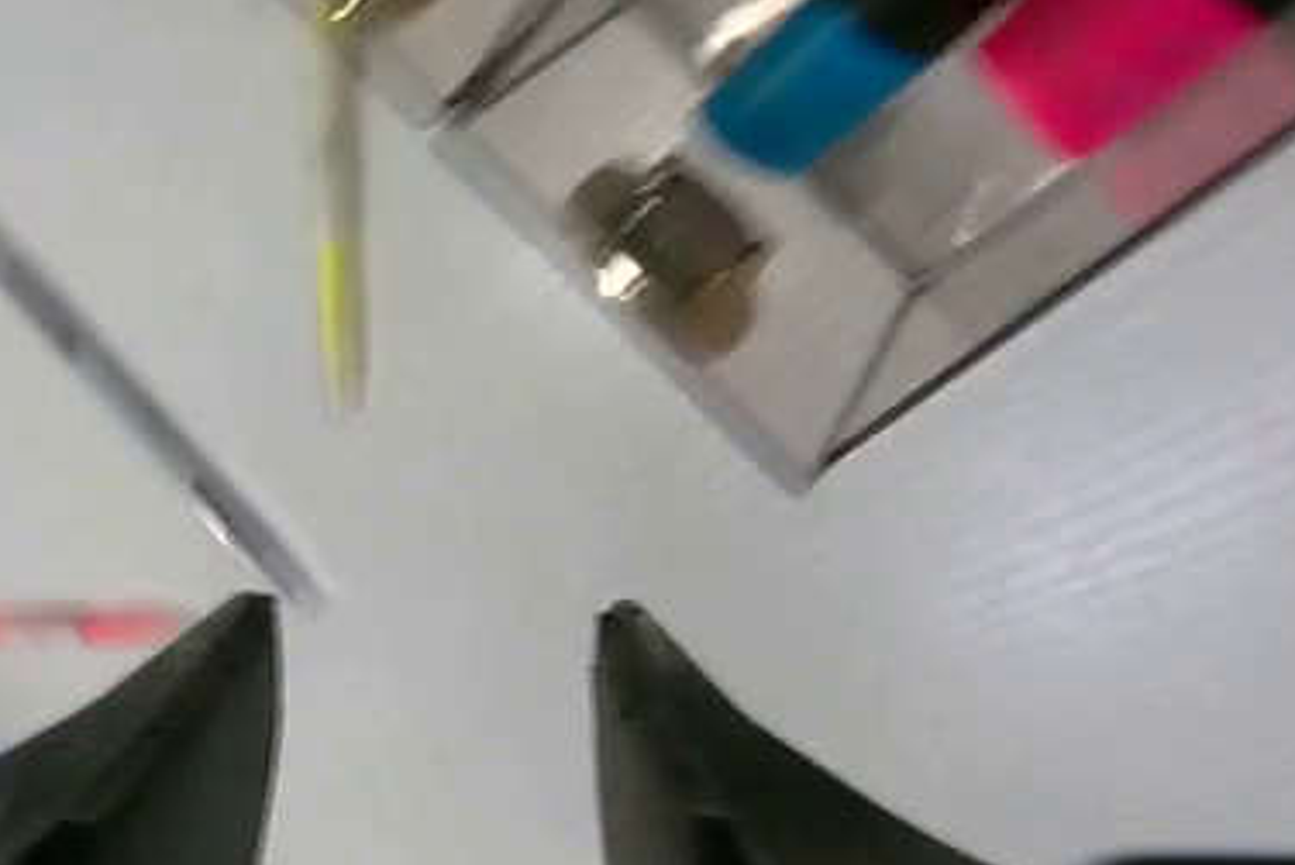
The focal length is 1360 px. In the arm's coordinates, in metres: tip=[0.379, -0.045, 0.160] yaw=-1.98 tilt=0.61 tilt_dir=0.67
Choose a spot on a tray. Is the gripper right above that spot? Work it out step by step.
Tray: pixel (828, 311)
Spot straight below the gripper: (860, 191)
Offset right in the picture ≈ 0.005 m (measured in the arm's xy plane; from this camera angle, the point appears left of the landing spot)
Offset up in the picture ≈ -0.013 m
Picture right, in the arm's axes = (cos(yaw), sin(yaw)) = (cos(-1.98), sin(-1.98)) = (-0.398, -0.917)
Picture up, in the arm's axes = (-sin(yaw), cos(yaw)) = (0.917, -0.398)
Move = offset right × picture right + offset up × picture up = 0.005 × (-0.398, -0.917) + (-0.013) × (0.917, -0.398) = (-0.014, 0.001) m
Target = tip + move = (0.379, -0.045) + (-0.014, 0.001) = (0.365, -0.044) m
Distance to move = √((-0.014)² + 0.001²) = 0.014 m
Lined up (within 0.02 m)? 0.014 < 0.02, so yes
